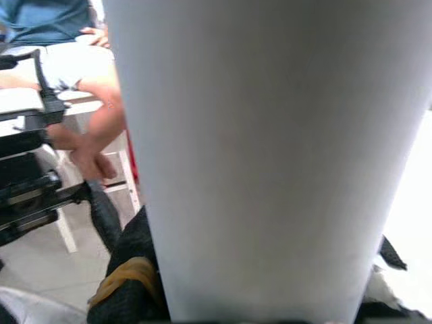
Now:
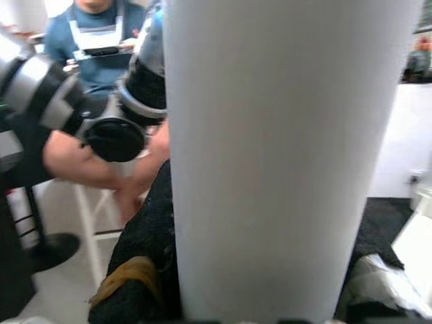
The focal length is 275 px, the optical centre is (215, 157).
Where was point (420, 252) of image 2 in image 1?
[423, 159]
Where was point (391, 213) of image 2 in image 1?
hidden
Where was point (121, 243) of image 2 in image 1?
on the gripper
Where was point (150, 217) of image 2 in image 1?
on the gripper
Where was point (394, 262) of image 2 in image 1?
on the gripper
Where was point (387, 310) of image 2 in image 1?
on the gripper
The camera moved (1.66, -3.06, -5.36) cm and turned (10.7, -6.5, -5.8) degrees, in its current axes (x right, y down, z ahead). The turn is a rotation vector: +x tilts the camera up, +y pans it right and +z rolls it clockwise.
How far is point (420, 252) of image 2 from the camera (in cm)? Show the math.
Same point in image 1: (423, 159)
Lens distortion: small
Corrected for the turn = (423, 159) rotated by (-10.7, 6.5, 5.8) degrees = (480, 240)
Shift in x = 480 − 420 = 60 px
Pixels from centre = 480 − 215 = 265 px
Depth = (focal length × move right − pixels from centre × move ahead) / shift = (275 × 1.66 − 265 × (-5.36)) / 60 = (456.5 − (-1420.4)) / 60 = 1876.9 / 60 = 31.3 cm
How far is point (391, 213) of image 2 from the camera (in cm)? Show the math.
Same point in image 1: hidden, so can't triangulate
Depth by eye ≈ 42.7 cm
